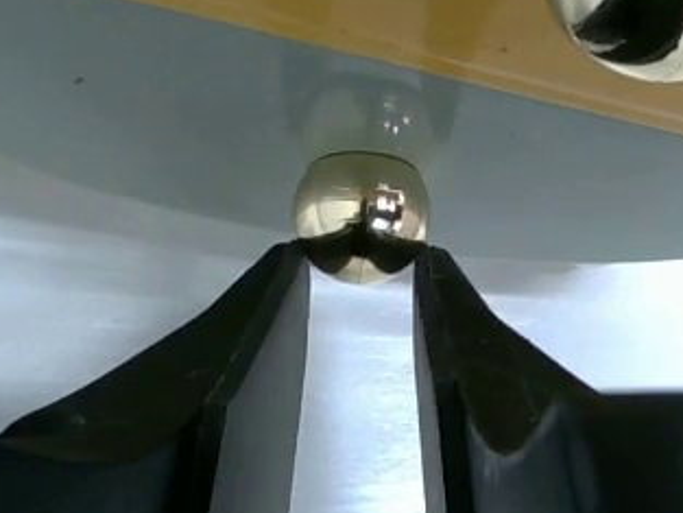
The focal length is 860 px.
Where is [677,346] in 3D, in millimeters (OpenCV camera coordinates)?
(91, 24, 229)

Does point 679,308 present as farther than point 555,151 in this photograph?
Yes

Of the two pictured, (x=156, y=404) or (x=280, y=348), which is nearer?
(x=156, y=404)

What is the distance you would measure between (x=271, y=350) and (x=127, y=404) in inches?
1.26

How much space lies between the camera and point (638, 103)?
11.3 centimetres

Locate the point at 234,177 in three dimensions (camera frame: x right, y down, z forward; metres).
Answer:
(-0.018, -0.014, 0.147)

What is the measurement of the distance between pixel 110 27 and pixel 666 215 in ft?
0.330

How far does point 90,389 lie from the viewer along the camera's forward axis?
9.0cm

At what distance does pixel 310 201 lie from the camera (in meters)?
0.138

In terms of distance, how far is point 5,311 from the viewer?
0.180 meters

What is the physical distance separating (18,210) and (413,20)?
0.390 feet

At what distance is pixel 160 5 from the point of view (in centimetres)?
9.8

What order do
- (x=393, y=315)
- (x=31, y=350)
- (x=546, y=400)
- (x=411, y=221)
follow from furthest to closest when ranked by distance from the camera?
(x=393, y=315) → (x=31, y=350) → (x=411, y=221) → (x=546, y=400)

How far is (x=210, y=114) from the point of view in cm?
12.5

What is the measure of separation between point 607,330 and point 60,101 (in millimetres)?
155

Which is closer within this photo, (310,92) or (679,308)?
(310,92)

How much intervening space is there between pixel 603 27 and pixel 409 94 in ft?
0.147

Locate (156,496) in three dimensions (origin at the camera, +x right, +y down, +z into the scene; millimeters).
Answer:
(-13, 17, 63)

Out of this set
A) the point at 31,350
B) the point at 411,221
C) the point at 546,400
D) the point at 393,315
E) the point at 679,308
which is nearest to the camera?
the point at 546,400

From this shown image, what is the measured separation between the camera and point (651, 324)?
228 millimetres

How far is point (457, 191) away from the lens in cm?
14.5

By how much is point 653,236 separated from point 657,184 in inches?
1.02

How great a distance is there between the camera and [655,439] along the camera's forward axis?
33 millimetres
